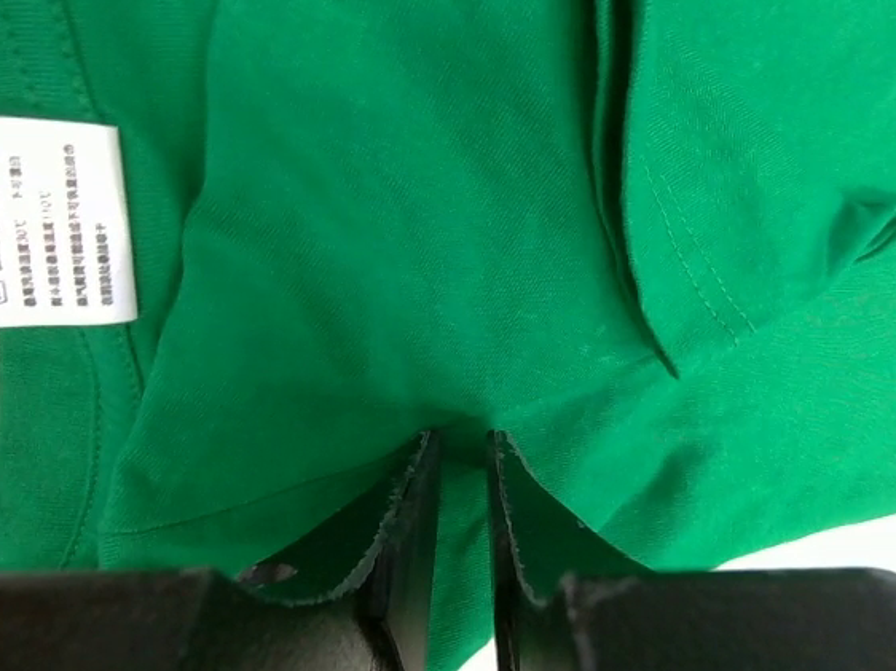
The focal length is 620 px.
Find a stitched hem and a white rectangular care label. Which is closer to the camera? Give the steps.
Stitched hem: at (687, 265), depth ≈ 14.7 cm
White rectangular care label: at (55, 222), depth ≈ 10.6 cm
Comparison: 10.6 < 14.7
Closer: white rectangular care label
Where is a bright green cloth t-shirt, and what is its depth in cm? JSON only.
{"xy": [378, 233], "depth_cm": 12.1}
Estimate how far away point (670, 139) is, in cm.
13.7
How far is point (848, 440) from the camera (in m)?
0.199
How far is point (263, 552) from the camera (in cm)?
13.8
